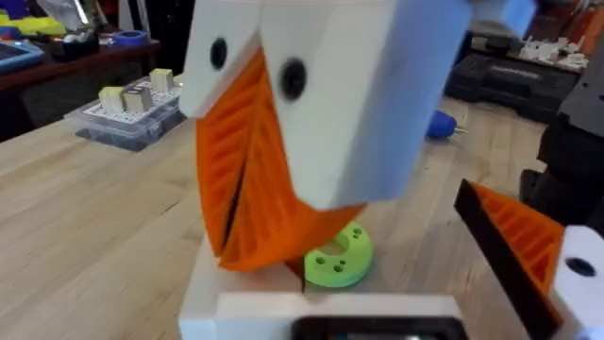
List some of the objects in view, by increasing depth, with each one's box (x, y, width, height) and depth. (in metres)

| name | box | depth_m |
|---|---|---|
| green plastic ring | [305, 222, 68, 66] | 0.331 |
| clear plastic organizer box | [64, 77, 122, 74] | 0.509 |
| small wooden block | [99, 87, 26, 27] | 0.520 |
| small wooden block | [124, 87, 30, 25] | 0.528 |
| blue screwdriver | [427, 110, 41, 29] | 0.580 |
| small wooden block | [150, 69, 25, 23] | 0.588 |
| blue tape roll | [113, 30, 35, 16] | 1.294 |

